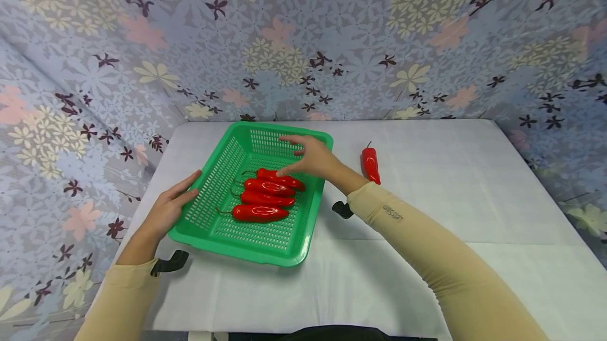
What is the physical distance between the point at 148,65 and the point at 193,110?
179 mm

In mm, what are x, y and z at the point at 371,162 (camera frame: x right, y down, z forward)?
(192, -22, 589)

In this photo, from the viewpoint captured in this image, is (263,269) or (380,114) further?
(380,114)

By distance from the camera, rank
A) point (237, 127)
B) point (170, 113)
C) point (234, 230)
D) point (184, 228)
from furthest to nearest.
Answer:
point (170, 113) → point (237, 127) → point (234, 230) → point (184, 228)

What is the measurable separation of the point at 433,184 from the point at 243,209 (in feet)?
1.550

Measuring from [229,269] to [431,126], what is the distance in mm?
718

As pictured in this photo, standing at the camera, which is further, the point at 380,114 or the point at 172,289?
the point at 380,114

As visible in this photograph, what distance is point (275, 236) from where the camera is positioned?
0.516 m

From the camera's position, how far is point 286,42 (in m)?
0.474

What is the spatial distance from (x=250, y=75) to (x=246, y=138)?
0.578ft

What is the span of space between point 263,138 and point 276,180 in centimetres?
13.4

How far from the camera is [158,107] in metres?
0.669

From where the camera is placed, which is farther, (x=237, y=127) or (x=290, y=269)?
(x=237, y=127)

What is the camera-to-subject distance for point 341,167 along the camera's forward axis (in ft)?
1.301

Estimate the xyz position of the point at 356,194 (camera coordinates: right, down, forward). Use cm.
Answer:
(9.3, 4.3, 35.7)

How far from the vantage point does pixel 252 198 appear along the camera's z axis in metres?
0.528

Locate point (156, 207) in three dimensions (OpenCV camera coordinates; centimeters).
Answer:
(-25.4, 7.6, 41.7)

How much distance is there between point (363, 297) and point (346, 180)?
259 mm

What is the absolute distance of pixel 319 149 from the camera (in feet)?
1.381

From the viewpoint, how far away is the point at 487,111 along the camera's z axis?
2.285 ft

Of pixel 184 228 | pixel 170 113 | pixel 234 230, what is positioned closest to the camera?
pixel 184 228

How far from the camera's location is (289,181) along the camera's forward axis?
561 mm

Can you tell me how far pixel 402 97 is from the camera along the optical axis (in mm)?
624
